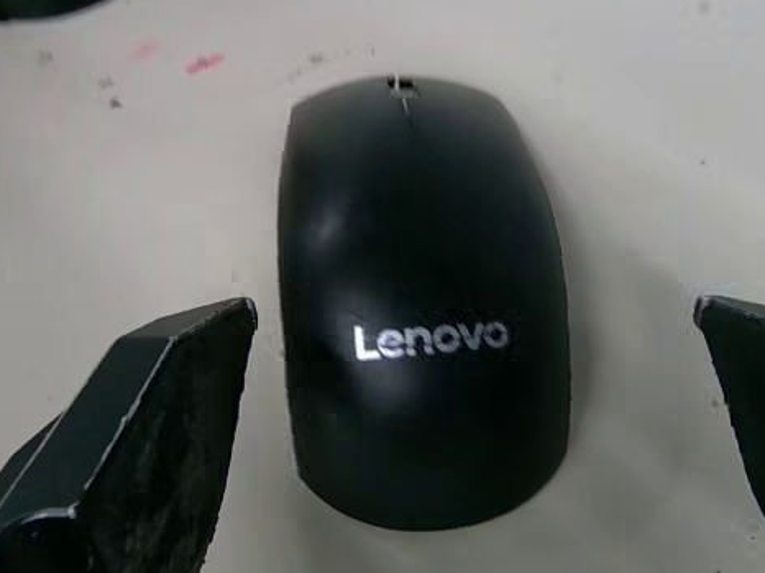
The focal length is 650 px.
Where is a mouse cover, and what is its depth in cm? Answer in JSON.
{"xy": [424, 365], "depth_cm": 10.5}
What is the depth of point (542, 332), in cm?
11.3
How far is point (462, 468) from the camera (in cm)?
10.4
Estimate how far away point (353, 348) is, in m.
0.108
